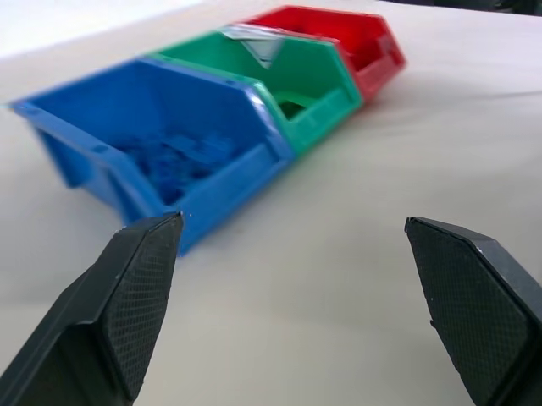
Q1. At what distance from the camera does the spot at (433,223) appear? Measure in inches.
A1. ~3.5 inches

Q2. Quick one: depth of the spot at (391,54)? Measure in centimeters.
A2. ~39.3 centimeters

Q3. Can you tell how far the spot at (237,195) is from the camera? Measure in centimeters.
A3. ~23.1 centimeters

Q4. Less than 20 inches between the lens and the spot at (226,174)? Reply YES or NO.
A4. YES

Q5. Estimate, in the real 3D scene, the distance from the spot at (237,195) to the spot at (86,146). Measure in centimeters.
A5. ~9.8 centimeters

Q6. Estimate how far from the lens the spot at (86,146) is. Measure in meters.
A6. ~0.199 meters

